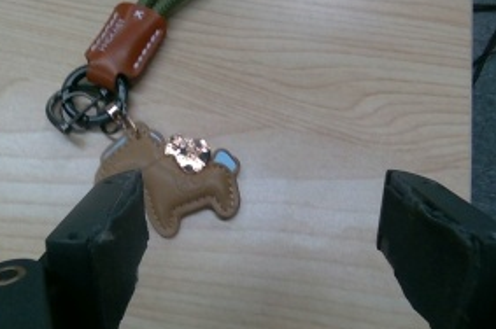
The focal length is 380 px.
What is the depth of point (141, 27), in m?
0.161
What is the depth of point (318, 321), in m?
0.140
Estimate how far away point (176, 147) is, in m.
0.153
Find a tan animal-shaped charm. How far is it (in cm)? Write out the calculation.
Location: (184, 191)
Edges: (125, 135), (225, 218)
Apparent span = √((225 - 125)² + (218 - 135)²) = 130 px
Physical span ≈ 5.2 cm
Distance = focal length · physical span / apparent span = 380 · 5.2 / 130 = 15.2 cm
